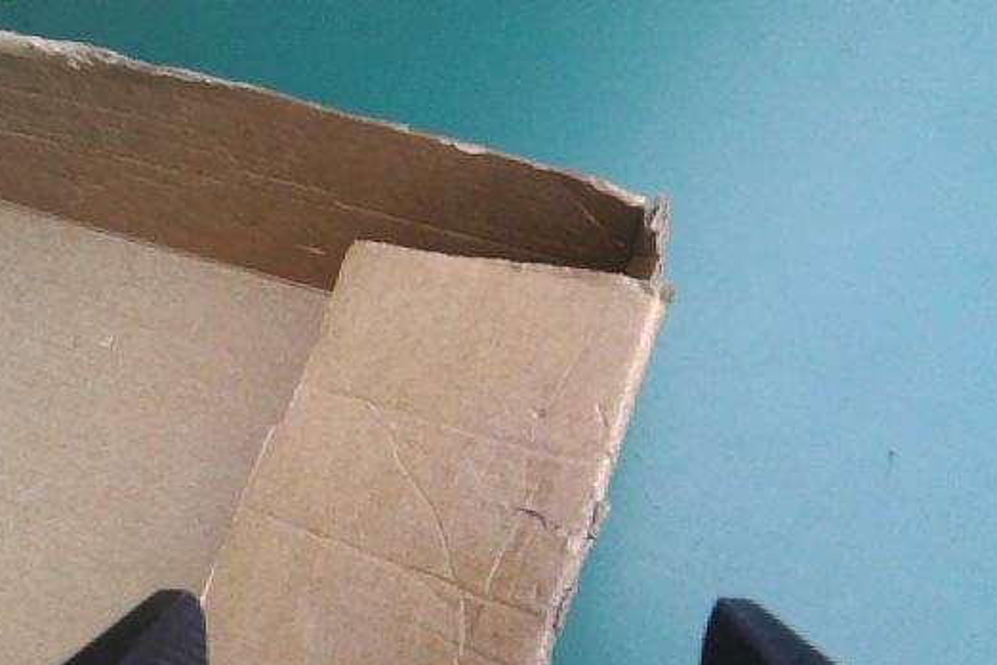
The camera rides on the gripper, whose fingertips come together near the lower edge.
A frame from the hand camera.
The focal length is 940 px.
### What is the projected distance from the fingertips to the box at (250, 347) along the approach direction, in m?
Approximately 0.225 m.

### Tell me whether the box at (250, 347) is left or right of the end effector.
I'd say left.

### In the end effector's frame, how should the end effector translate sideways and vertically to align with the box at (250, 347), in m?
Move the gripper 0.072 m left and 0.025 m down.

